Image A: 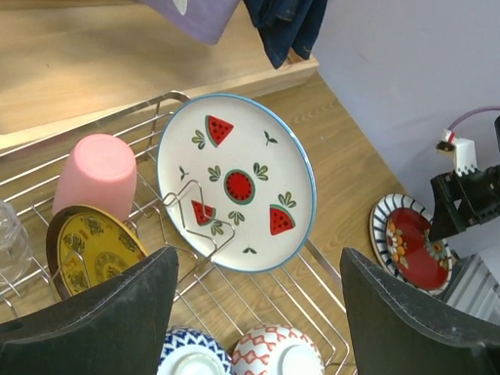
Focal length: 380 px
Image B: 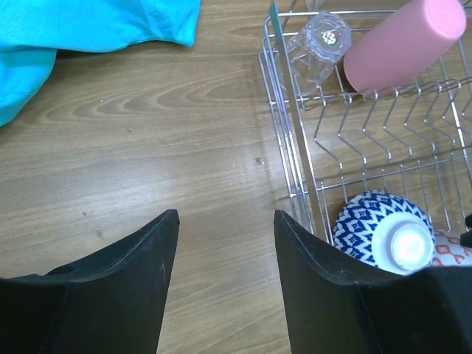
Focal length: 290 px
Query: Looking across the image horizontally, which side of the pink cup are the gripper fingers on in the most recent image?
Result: Left.
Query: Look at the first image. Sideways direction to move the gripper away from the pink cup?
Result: Right.
